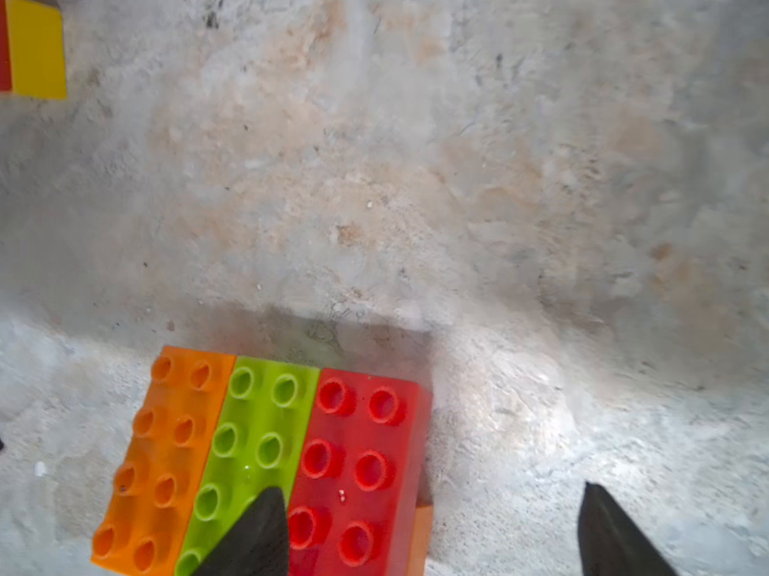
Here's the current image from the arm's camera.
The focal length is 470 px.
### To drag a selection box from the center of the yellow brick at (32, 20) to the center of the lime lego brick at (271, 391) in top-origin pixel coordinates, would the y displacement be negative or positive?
Positive.

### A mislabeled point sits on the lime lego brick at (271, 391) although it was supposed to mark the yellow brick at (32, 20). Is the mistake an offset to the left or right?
Right.

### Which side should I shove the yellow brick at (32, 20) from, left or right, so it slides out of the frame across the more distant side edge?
Left.

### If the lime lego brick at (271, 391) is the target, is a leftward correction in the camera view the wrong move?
No.

